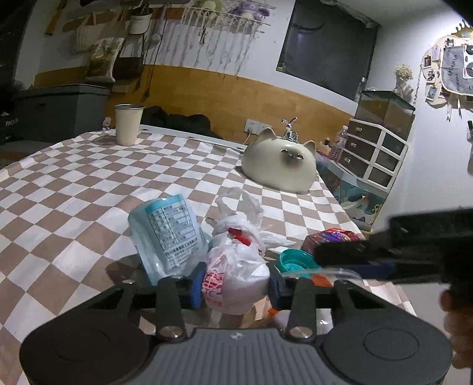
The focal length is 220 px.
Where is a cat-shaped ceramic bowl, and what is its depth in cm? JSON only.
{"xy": [280, 165], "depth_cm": 45.0}
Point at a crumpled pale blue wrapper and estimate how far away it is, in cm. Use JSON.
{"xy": [168, 237], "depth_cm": 16.1}
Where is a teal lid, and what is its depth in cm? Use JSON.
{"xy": [298, 260], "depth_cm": 24.8}
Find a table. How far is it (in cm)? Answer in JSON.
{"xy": [88, 183], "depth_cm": 29.6}
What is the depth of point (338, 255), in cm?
14.5
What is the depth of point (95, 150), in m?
0.439
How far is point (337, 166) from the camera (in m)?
1.020
